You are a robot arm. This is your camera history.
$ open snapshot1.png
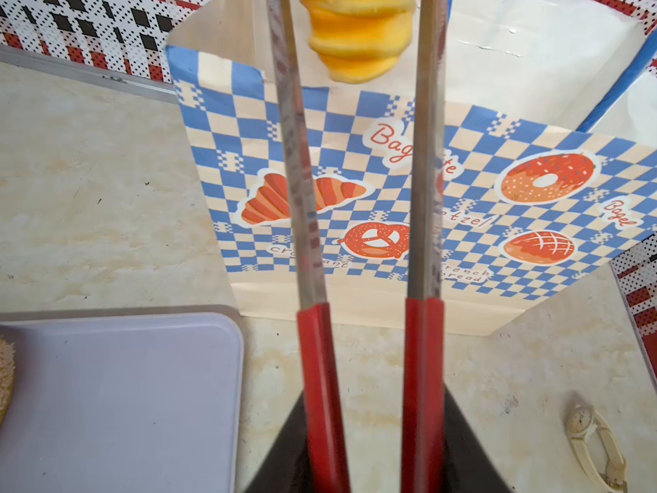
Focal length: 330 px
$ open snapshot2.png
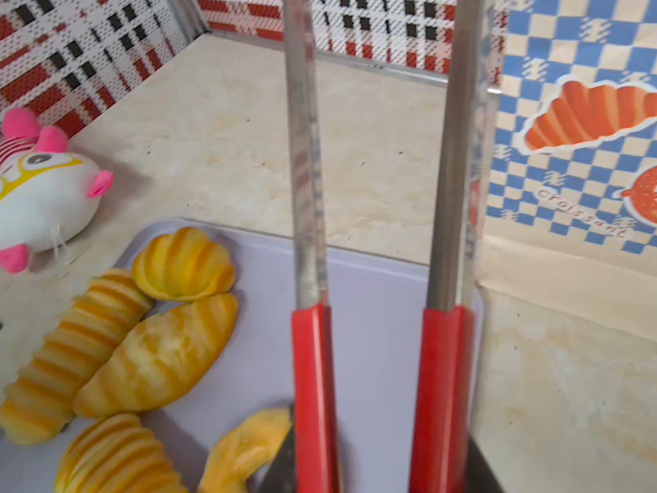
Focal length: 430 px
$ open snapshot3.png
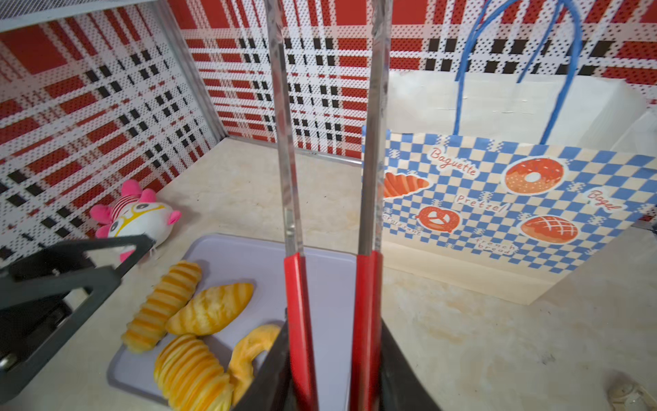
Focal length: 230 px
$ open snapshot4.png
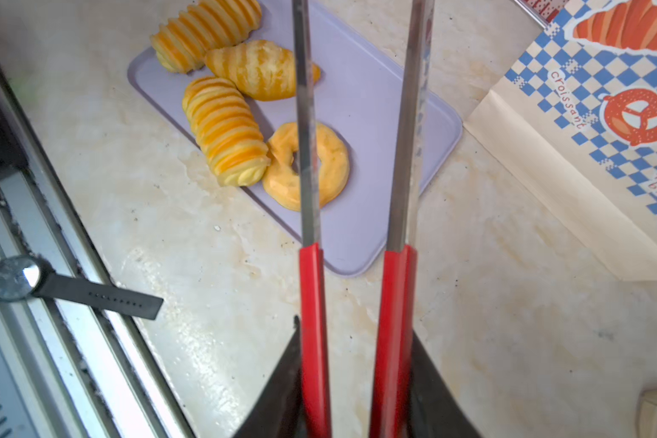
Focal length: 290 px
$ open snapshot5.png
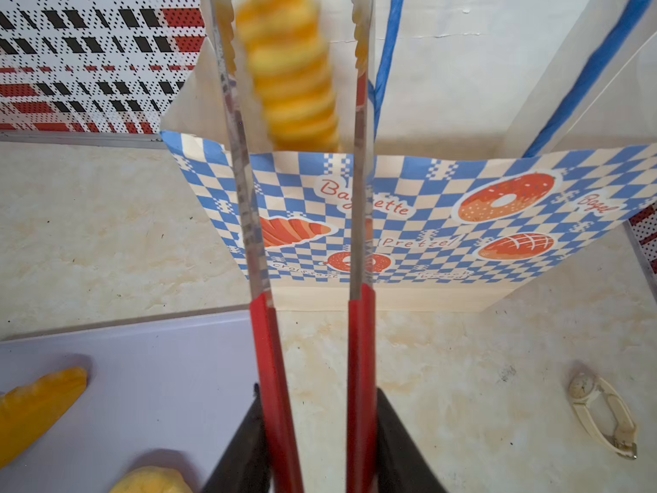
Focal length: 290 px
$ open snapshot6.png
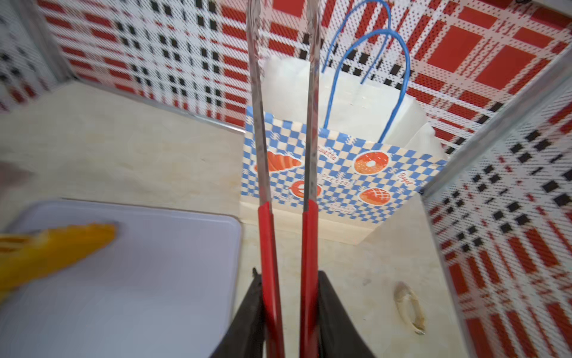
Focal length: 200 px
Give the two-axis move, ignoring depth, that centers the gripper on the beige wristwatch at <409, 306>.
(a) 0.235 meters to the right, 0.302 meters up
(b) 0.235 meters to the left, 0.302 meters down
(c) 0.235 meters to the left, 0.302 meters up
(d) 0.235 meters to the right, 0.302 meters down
(d) 0.235 meters to the right, 0.302 meters down
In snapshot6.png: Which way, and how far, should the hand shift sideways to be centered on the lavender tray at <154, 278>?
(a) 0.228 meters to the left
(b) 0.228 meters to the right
(a) 0.228 meters to the left
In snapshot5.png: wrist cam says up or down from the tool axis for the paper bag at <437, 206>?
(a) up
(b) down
(a) up
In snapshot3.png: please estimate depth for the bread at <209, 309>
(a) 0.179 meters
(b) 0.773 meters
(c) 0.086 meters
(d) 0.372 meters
(d) 0.372 meters
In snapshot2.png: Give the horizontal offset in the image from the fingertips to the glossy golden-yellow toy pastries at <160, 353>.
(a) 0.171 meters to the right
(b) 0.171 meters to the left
(b) 0.171 meters to the left
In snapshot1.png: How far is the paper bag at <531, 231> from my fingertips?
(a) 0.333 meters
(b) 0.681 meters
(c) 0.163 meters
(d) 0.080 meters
(c) 0.163 meters
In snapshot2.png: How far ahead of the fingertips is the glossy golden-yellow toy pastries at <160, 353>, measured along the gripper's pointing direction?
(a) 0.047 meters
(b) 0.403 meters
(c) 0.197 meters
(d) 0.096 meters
(c) 0.197 meters
